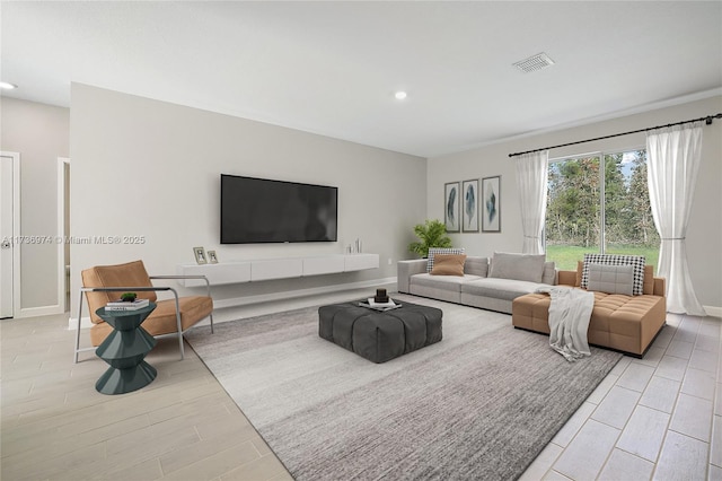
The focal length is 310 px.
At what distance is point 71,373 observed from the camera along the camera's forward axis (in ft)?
7.78

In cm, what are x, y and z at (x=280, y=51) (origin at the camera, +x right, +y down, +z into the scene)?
(-73, -171, 282)

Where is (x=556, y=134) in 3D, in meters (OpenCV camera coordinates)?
(3.14, -1.69, 5.00)

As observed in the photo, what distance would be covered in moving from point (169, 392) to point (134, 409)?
0.71 ft

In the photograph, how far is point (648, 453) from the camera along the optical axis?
1.50 metres

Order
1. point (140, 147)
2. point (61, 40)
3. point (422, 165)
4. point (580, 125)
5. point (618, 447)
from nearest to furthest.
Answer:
point (618, 447), point (61, 40), point (140, 147), point (580, 125), point (422, 165)

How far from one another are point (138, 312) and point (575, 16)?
3853 millimetres

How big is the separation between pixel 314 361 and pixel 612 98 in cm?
458

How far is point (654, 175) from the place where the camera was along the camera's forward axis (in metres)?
4.06

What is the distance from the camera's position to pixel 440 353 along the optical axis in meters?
2.69

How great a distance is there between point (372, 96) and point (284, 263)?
2483 millimetres

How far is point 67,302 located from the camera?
4.24m

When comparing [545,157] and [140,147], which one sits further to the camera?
[545,157]

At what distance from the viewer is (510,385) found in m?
2.14

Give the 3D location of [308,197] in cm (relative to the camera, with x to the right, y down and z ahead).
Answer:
(-85, -70, 504)

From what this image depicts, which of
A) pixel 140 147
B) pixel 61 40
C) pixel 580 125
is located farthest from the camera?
pixel 580 125

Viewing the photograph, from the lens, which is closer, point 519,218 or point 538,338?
point 538,338

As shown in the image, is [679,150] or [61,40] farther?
[679,150]

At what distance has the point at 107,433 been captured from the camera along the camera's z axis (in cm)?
166

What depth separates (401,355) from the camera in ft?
8.66

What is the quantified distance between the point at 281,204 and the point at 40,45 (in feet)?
9.27

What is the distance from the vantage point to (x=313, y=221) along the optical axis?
5098 millimetres

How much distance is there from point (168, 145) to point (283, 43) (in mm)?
2162
